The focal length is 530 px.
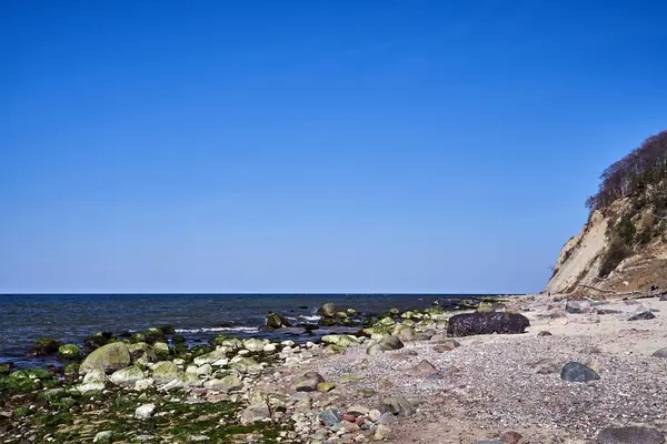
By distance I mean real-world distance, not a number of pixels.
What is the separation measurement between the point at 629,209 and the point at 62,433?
40.1 m

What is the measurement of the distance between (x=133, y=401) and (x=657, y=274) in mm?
29600

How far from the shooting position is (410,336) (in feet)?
59.7

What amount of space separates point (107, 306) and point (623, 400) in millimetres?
72072

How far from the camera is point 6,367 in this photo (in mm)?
16297

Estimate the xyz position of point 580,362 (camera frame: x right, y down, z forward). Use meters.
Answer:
(4.80, 2.73, 10.37)

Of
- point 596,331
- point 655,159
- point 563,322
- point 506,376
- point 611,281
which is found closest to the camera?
point 506,376

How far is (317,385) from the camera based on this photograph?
10.8 meters

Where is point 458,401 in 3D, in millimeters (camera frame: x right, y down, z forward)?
(2070, 2971, 8836)

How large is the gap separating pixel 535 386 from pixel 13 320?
139 ft

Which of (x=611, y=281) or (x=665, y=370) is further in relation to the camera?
(x=611, y=281)

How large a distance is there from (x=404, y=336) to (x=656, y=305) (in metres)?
11.0

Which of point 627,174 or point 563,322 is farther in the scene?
point 627,174

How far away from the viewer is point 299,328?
3155cm

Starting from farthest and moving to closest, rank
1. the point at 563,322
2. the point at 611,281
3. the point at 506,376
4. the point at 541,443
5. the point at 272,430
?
the point at 611,281
the point at 563,322
the point at 506,376
the point at 272,430
the point at 541,443

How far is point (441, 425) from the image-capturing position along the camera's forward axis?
302 inches

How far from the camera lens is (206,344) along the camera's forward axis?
2306 centimetres

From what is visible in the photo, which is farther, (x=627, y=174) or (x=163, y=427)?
(x=627, y=174)

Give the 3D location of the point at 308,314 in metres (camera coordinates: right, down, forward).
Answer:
(-2.28, 8.45, 48.59)

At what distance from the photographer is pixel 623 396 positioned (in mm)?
8094

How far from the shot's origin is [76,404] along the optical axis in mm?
11414

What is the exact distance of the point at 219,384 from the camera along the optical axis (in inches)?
489

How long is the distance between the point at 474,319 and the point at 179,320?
29102mm
